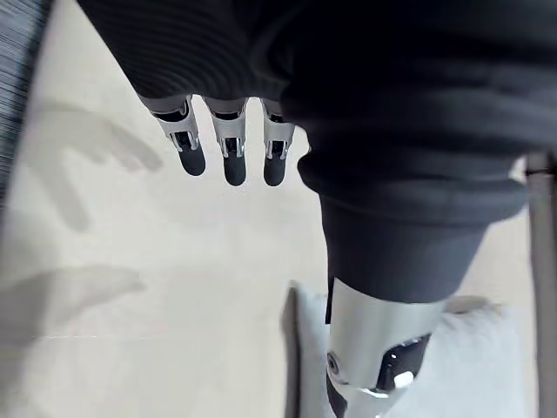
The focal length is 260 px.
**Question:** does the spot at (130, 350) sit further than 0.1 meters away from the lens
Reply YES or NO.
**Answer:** YES.

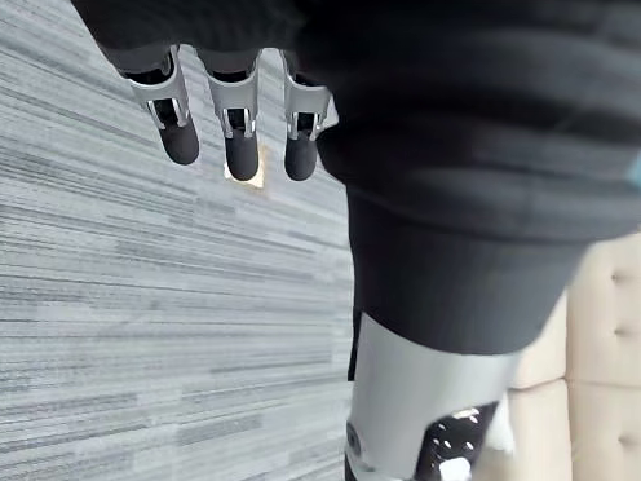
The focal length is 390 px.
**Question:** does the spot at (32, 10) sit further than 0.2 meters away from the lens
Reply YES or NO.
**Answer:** YES.

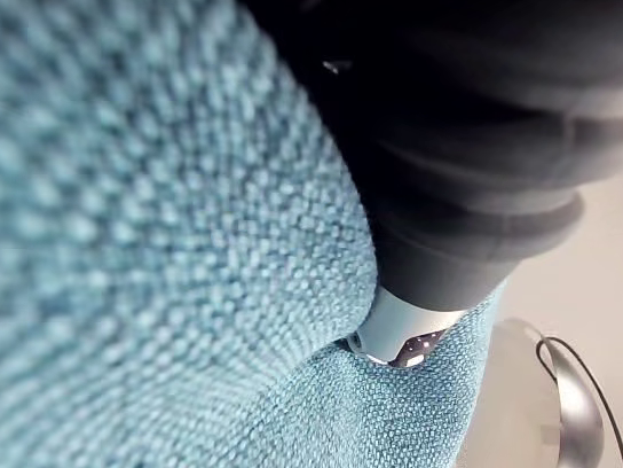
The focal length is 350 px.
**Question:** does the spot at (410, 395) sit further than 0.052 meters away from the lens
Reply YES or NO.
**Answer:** YES.

